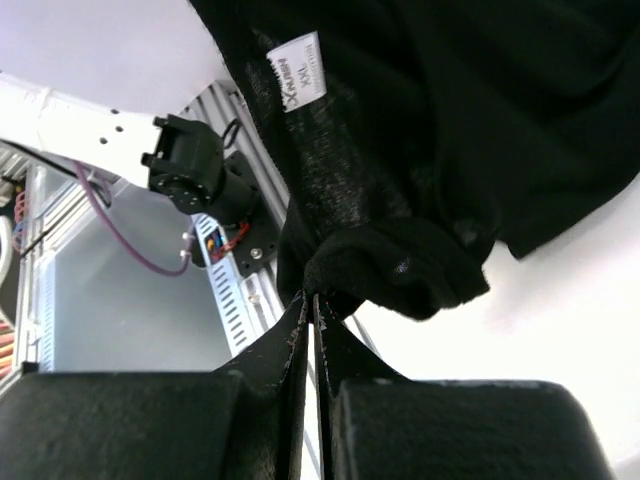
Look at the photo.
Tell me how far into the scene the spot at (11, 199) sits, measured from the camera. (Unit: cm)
102.8 centimetres
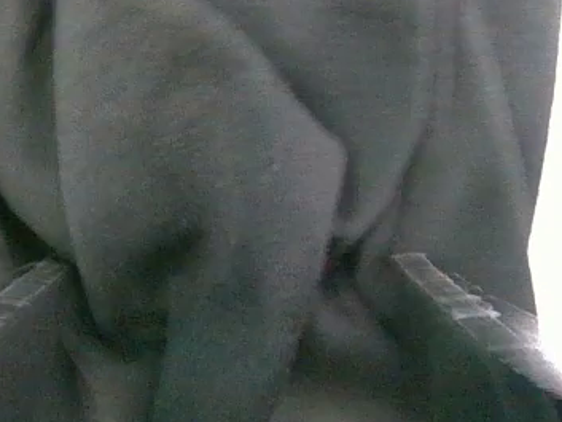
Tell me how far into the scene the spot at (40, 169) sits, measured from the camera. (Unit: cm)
12.2 centimetres
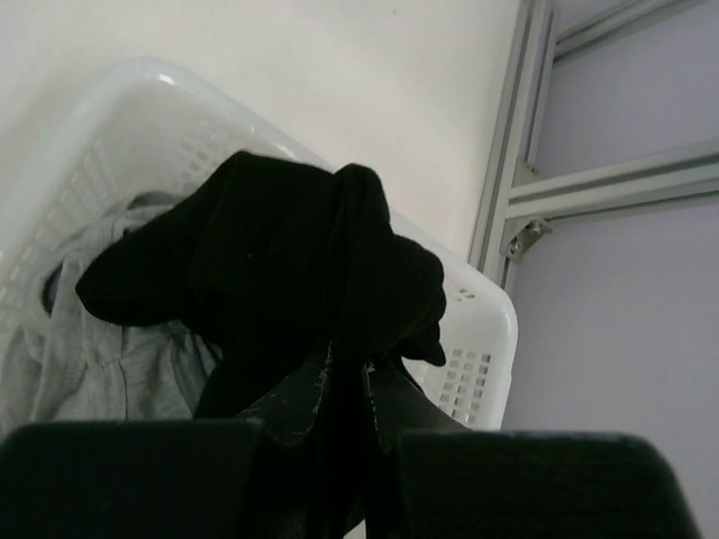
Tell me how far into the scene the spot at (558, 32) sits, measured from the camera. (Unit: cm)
61.7 centimetres
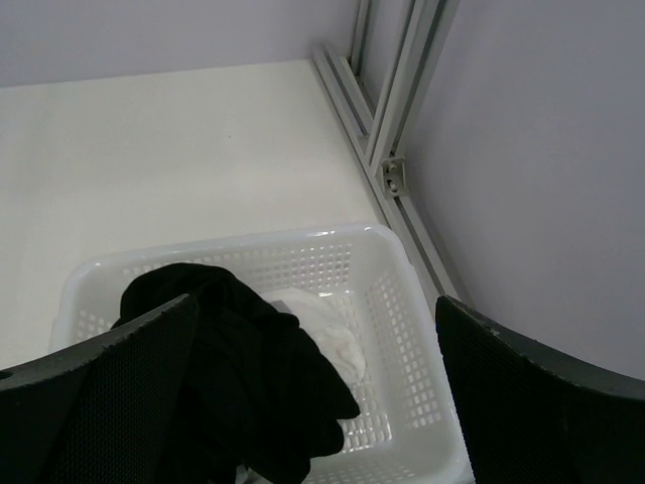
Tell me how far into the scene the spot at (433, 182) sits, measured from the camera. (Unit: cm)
52.3 centimetres
